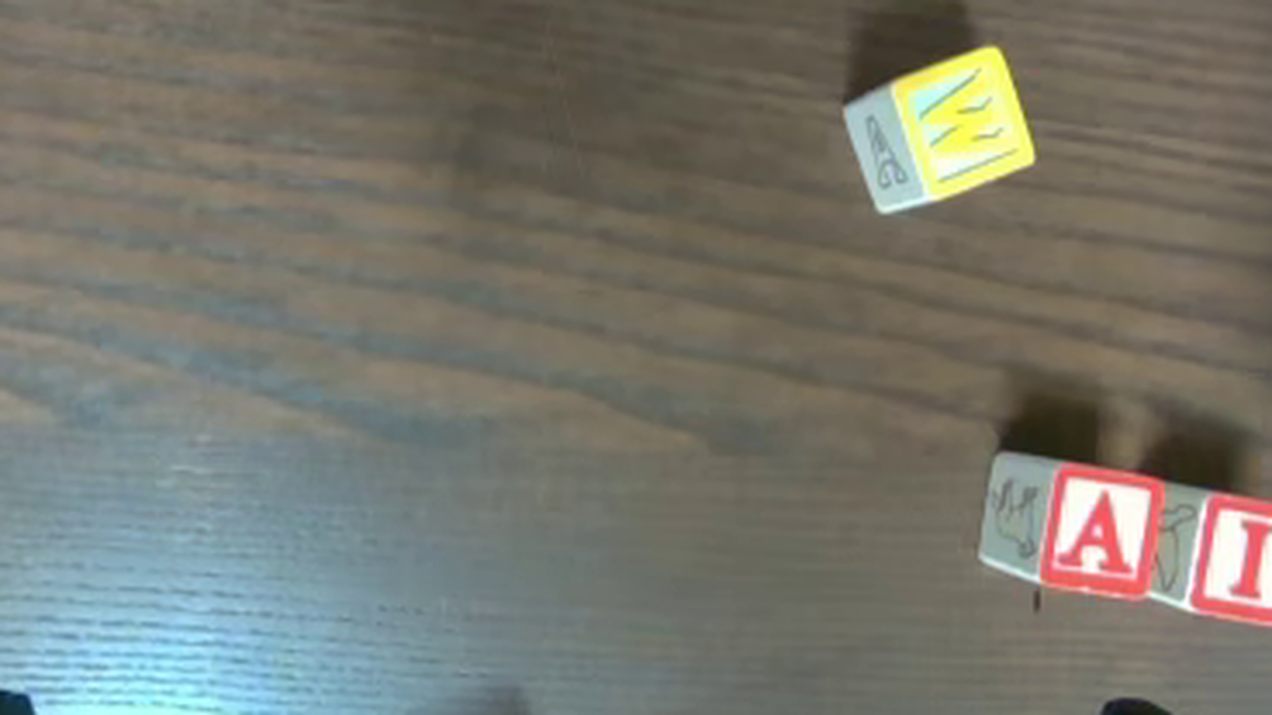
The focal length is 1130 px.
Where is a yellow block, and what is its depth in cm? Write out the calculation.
Position in the image: (952, 98)
Opposite edges: (944, 64), (984, 182)
Apparent size = sqrt((984 - 944)^2 + (182 - 64)^2) = 125 px
Real size ≈ 2.9 cm
Distance = focal length * real size / apparent size = 1130 * 2.9 / 125 = 26.2 cm
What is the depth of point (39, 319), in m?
0.267
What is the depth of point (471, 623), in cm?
28.2
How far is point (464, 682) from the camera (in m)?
0.282
